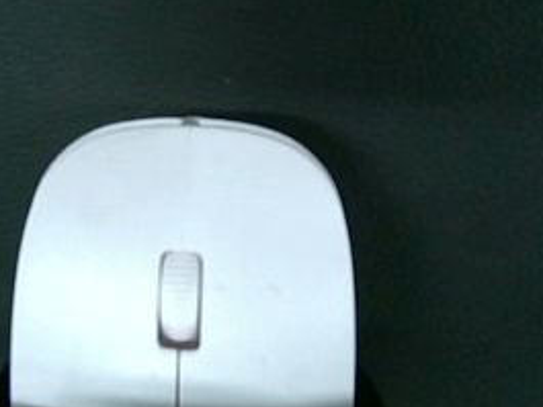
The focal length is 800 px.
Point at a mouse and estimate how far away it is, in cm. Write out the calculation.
Pixel: (185, 305)
Edge pixels: (11, 364), (355, 364)
Apparent size = 355 − 11 = 344 px
True size ≈ 5.5 cm
Distance = focal length × true size ÷ apparent size = 800 × 5.5 ÷ 344 = 12.8 cm
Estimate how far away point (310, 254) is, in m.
0.126
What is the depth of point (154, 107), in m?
0.152
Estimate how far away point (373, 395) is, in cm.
14.3
